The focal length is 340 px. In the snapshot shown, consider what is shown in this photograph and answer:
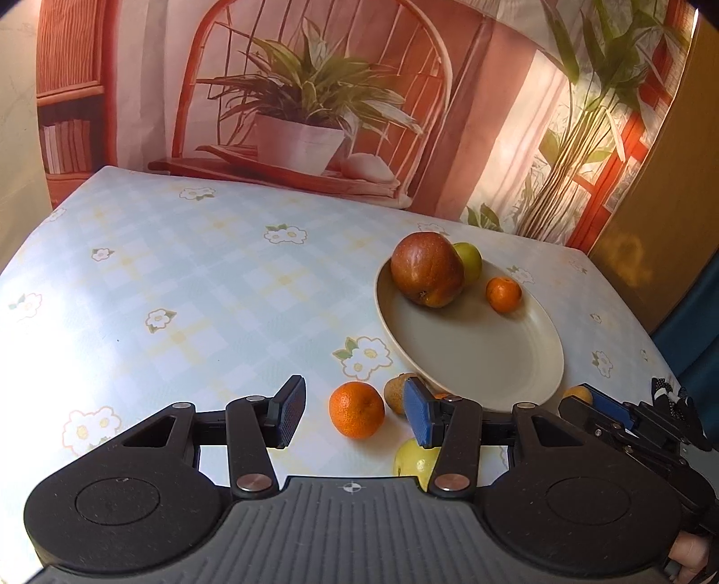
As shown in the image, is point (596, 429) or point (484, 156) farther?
point (484, 156)

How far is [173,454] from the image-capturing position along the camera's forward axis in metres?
0.06

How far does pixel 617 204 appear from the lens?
580mm

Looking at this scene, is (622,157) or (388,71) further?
(622,157)

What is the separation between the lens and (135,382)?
0.19 m

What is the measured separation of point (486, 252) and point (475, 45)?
326 millimetres

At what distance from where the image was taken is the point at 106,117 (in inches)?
14.81

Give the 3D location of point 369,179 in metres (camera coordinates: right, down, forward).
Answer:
(0.028, -0.207, 0.530)

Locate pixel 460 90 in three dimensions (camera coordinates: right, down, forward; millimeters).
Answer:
(169, -333, 426)

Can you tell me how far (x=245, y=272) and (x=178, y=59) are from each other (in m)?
0.38

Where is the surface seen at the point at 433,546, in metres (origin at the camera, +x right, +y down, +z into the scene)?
(0.013, 0.039, 0.043)

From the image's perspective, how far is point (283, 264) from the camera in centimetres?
30.9

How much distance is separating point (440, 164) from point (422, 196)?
0.225ft

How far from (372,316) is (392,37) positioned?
0.40 meters

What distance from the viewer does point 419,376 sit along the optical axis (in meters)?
0.24

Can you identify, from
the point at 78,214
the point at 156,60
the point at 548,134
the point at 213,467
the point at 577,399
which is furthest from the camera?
the point at 548,134

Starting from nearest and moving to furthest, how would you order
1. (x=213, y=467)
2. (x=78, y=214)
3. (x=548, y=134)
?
(x=213, y=467), (x=78, y=214), (x=548, y=134)

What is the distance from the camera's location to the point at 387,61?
0.39 meters

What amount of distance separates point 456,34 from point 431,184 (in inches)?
10.72

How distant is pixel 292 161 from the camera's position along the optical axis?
497 mm

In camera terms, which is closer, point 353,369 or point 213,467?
point 213,467

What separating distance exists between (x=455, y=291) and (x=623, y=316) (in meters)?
0.39

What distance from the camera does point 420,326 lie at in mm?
288
